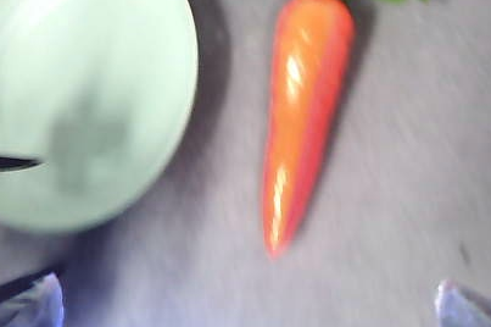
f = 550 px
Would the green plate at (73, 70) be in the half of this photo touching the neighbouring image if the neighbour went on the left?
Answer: yes
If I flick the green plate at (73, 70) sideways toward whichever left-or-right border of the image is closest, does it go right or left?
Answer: left
